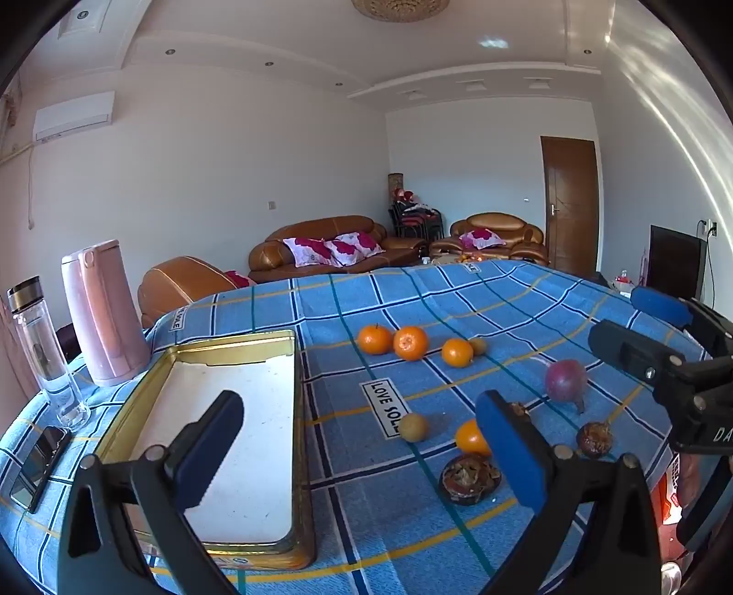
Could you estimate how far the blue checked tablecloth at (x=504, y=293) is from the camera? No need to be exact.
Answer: approximately 51 cm
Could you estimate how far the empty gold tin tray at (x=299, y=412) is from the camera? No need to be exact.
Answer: approximately 22 cm
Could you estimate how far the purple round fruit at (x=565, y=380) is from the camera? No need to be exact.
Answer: approximately 22 cm
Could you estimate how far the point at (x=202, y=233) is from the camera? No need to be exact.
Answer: approximately 226 cm
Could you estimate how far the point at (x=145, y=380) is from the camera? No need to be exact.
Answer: approximately 26 cm
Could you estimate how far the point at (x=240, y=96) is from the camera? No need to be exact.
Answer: approximately 213 cm
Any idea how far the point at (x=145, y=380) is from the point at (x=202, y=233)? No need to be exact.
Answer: approximately 248 cm
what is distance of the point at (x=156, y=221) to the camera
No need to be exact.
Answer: approximately 187 cm
